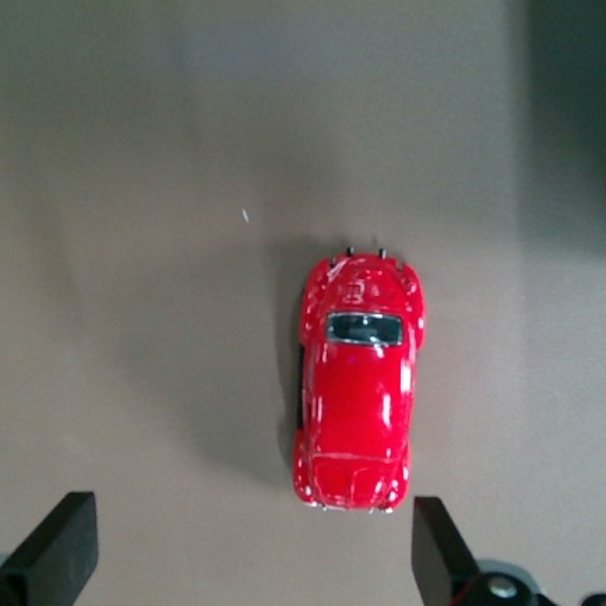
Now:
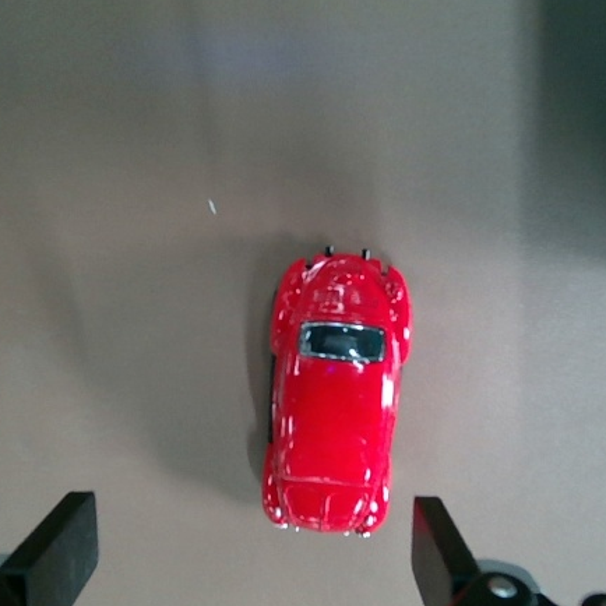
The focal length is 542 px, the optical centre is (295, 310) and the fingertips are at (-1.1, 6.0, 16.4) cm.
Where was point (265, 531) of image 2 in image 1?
[295, 512]
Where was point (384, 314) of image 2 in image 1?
[401, 305]
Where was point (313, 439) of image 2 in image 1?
[340, 418]
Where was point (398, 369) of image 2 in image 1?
[414, 354]
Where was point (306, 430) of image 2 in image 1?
[334, 410]
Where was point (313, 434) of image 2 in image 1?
[340, 414]
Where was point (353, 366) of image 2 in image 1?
[374, 350]
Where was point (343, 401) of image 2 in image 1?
[366, 383]
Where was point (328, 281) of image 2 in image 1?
[350, 277]
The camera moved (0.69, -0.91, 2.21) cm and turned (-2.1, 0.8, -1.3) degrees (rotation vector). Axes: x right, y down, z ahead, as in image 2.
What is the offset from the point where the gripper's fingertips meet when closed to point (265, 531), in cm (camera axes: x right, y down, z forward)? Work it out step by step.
Match in image 1: (295, 512)
Lens distortion: small
Without the rotation = (295, 512) rotated by (2.1, -0.8, 1.3) degrees = (283, 490)
Disparity in y = 490 - 531 = -41 px
Pixels from centre = 490 - 310 = 180 px
Depth = (focal length · move down - pixels from centre · move ahead) / disparity = (542 · (-0.91) - 180 · 2.21) / (-41) = (-493.22 - 397.8) / (-41) = -891.02 / (-41) = 21.7 cm
Right of the camera = (x - centre x) · depth / focal length = (265 - 295) · 21.7 / 542 = -1.2 cm
Down from the camera = (y - centre y) · depth / focal length = (531 - 310) · 21.7 / 542 = 8.8 cm
From the fingertips = (right, down, depth) - fingertips = (-1.2, 8.8, 21.7) - (-1.1, 6.0, 16.4) = (-0.1, 2.8, 5.3) cm
Would closing now pinch that exact spot? no
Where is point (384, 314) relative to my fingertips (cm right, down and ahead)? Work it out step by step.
Match in image 1: (401, 305)
Lens distortion: small
Without the rotation = (401, 305) rotated by (2.1, -0.8, 1.3) degrees = (394, 287)
Disparity in y = 287 - 314 = -27 px
Pixels from centre = 287 - 310 = -23 px
Depth = (focal length · move down - pixels from centre · move ahead) / disparity = (542 · (-0.91) - (-23) · 2.21) / (-27) = (-493.22 - (-50.83)) / (-27) = -442.39 / (-27) = 16.4 cm
Right of the camera = (x - centre x) · depth / focal length = (384 - 295) · 16.4 / 542 = 2.7 cm
Down from the camera = (y - centre y) · depth / focal length = (314 - 310) · 16.4 / 542 = 0.1 cm
From the fingertips = (right, down, depth) - fingertips = (2.7, 0.1, 16.4) - (-1.1, 6.0, 16.4) = (3.8, -5.9, 0.0) cm
Would closing now pinch that exact spot? no
